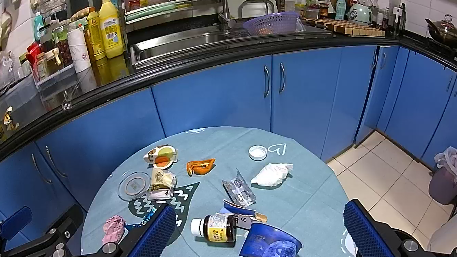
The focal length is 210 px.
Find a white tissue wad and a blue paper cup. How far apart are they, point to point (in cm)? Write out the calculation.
White tissue wad: pixel (271, 175), depth ≈ 40.2 cm
Blue paper cup: pixel (270, 249), depth ≈ 23.8 cm
Difference in the image plane ≈ 7.2 cm
Depth difference = 40.2 - 23.8 = 16.4 cm
Distance = sqrt(difference in the image plane^2 + depth difference^2) = sqrt(7.2^2 + 16.4^2) = 17.9 cm
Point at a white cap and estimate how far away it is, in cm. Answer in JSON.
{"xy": [257, 153], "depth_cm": 47.6}
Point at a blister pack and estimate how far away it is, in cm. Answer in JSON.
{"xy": [239, 190], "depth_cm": 39.6}
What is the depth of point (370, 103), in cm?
117.9
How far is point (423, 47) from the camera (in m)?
0.991
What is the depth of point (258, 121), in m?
0.736
